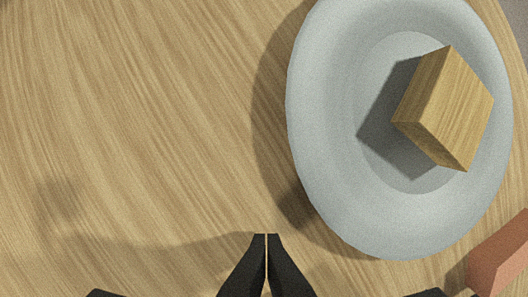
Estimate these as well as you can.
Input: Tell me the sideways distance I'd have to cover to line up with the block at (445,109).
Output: 10.2cm right
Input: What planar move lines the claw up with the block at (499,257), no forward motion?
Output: 21.4cm right and 3.9cm down
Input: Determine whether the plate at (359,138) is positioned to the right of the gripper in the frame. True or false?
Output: true
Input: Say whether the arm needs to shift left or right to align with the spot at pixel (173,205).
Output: left
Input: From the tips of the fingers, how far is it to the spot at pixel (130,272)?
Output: 11.2cm
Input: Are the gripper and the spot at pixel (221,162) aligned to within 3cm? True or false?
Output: false
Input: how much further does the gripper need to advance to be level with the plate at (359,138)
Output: 1.2cm
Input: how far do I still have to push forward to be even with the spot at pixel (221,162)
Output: 1.3cm
